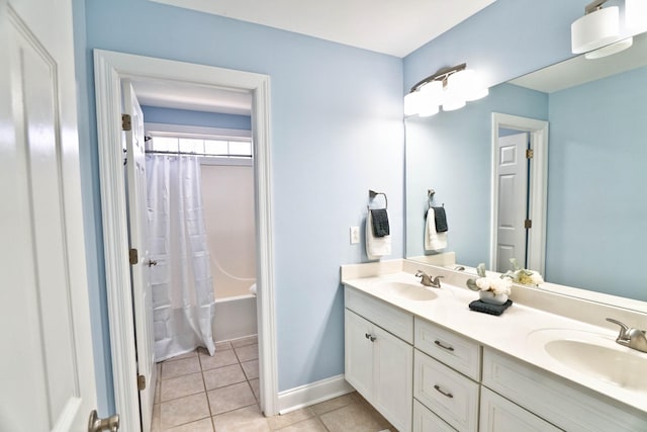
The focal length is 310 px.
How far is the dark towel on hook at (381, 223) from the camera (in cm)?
215.8
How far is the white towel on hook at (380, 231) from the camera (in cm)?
217.6
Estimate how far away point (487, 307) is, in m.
1.456
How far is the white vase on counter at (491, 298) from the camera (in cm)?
151.0
